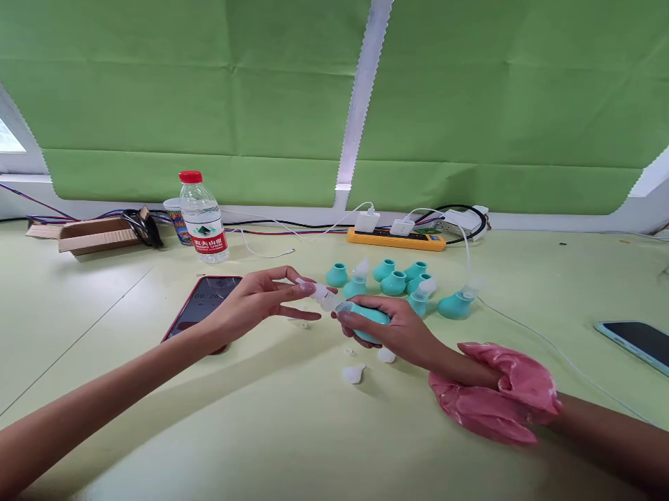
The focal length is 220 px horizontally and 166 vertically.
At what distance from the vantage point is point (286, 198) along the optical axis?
0.553 meters

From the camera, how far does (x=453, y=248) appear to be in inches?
23.40

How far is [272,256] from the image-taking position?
0.470m

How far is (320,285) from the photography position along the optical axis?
0.687 ft

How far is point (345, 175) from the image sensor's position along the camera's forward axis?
0.550m

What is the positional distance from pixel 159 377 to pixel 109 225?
0.534 meters

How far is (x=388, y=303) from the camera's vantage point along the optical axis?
21.8 centimetres

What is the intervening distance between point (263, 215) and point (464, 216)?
50.3cm

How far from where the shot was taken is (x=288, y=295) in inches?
7.34

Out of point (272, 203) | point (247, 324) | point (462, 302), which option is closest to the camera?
point (247, 324)

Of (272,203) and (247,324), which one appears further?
(272,203)

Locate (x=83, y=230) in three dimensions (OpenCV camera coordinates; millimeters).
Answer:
(-550, -58, 393)

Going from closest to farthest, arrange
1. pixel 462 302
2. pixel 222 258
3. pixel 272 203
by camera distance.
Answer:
pixel 462 302
pixel 222 258
pixel 272 203

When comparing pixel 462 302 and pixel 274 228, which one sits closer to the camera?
pixel 462 302

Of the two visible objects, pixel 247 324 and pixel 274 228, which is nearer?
pixel 247 324

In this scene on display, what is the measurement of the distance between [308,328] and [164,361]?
187 millimetres

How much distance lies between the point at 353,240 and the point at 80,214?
0.737m

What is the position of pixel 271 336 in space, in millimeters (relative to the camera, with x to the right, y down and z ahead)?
(-86, 154, 287)

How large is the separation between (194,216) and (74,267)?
0.293 meters

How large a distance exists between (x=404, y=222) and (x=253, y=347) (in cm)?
45.7

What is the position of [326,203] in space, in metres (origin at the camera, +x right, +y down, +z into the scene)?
(-0.024, -0.161, 0.575)

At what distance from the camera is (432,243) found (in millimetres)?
566

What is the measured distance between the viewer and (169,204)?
1.292 ft
